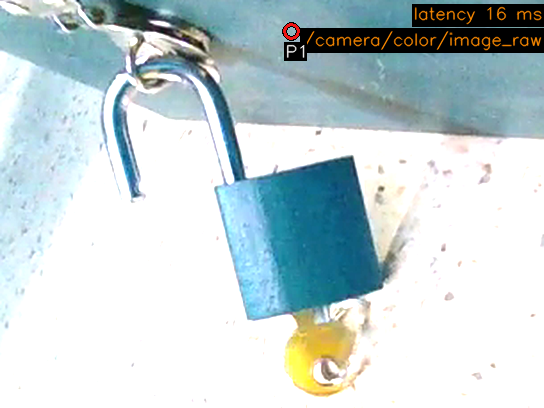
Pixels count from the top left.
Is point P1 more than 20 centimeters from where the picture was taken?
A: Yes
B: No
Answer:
B: No
